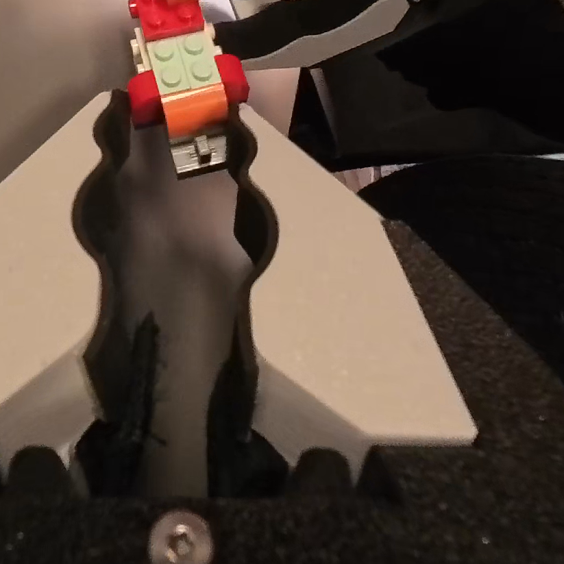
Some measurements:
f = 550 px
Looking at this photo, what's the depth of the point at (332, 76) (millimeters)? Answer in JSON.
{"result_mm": 924}
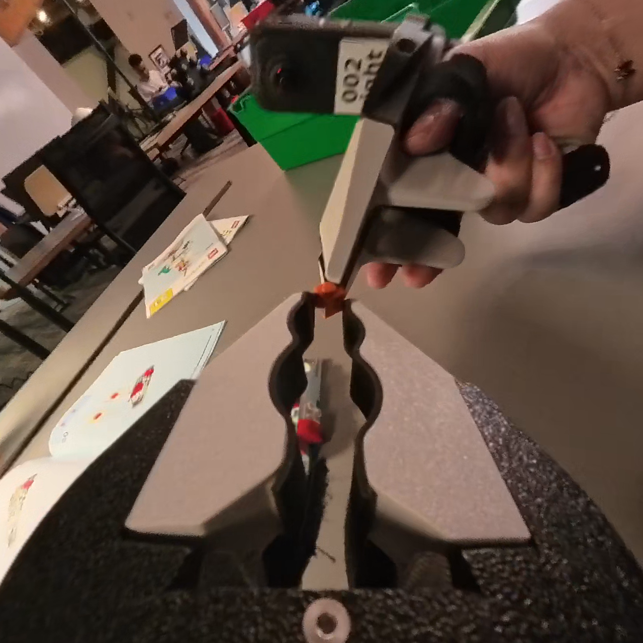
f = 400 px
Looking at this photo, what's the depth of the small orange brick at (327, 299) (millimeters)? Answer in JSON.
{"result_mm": 143}
